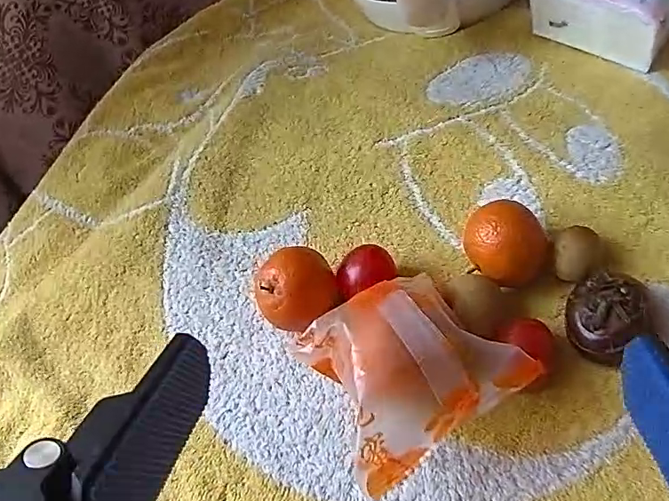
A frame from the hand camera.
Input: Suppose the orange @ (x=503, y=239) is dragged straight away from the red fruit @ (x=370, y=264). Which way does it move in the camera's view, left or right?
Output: right
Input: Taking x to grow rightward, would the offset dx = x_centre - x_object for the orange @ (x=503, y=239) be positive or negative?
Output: negative
